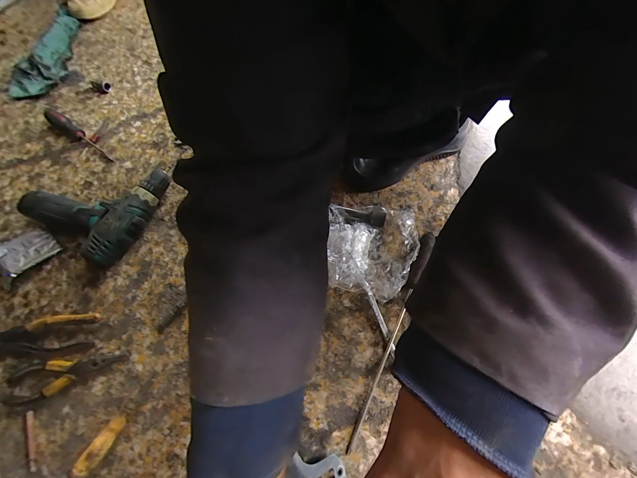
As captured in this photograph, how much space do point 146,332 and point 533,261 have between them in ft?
1.64

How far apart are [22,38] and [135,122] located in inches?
27.00

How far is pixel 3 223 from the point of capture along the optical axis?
0.52m

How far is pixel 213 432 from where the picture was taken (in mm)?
156

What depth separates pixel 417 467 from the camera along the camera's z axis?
13.8cm

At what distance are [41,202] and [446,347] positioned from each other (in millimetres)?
660

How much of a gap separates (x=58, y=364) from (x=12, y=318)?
0.462 feet

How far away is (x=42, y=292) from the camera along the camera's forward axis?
0.46m

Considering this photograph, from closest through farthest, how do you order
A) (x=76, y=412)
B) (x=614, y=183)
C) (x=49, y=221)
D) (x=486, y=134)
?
(x=614, y=183), (x=76, y=412), (x=49, y=221), (x=486, y=134)

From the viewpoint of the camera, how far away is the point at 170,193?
1.743ft

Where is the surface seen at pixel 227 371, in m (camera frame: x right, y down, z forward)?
(-0.053, 0.077, 0.157)

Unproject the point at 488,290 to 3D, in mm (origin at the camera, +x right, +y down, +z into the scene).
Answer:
(92, 28, 145)

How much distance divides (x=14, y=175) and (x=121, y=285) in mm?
372

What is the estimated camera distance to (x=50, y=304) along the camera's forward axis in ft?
1.46

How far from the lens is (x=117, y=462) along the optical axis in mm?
362

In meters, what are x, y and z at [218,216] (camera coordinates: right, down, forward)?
(-0.064, -0.014, 0.171)

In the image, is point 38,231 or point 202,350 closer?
point 202,350

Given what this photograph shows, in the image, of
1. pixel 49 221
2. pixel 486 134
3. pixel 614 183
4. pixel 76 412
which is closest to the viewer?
pixel 614 183

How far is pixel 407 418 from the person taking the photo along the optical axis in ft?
0.51

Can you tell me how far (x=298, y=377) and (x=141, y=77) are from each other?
2.738 feet

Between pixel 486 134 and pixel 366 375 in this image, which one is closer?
pixel 366 375

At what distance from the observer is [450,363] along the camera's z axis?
14.2 cm
